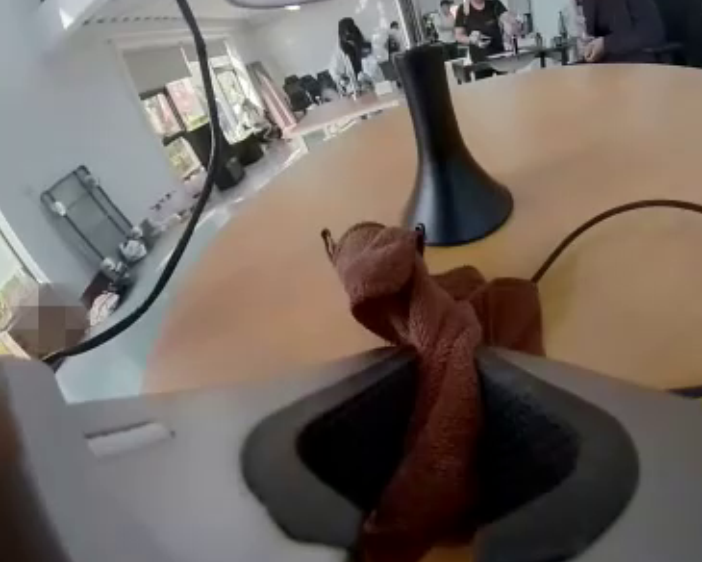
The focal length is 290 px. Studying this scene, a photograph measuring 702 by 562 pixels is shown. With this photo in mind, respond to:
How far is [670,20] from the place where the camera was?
44.6 centimetres

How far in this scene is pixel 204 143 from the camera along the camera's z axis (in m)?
3.787

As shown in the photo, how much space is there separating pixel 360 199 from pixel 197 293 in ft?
0.656

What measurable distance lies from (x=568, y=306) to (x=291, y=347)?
16.9 cm

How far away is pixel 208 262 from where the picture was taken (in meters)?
0.359

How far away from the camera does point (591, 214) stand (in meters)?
0.151

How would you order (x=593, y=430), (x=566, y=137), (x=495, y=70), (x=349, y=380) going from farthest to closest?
(x=495, y=70) > (x=566, y=137) > (x=349, y=380) > (x=593, y=430)

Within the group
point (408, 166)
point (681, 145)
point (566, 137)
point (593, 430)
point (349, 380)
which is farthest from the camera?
point (408, 166)

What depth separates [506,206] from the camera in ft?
0.645

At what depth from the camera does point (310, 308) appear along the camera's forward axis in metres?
0.221

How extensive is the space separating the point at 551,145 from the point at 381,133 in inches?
11.87

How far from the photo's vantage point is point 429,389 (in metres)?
0.100

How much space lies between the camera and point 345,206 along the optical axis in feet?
1.024

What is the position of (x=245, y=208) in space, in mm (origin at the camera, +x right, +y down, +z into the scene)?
(-163, -102, 443)

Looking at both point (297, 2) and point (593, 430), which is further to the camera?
point (297, 2)

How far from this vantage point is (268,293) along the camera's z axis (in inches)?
10.16

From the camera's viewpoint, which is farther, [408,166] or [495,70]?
[495,70]

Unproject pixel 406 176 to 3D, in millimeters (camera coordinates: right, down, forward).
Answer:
(58, -116, 305)

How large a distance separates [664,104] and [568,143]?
7.62 inches

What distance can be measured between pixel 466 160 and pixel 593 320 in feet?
0.476

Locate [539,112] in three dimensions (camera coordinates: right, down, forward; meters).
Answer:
(0.251, -0.229, 0.294)

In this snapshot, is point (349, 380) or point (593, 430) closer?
point (593, 430)

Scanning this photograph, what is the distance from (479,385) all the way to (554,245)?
122 millimetres
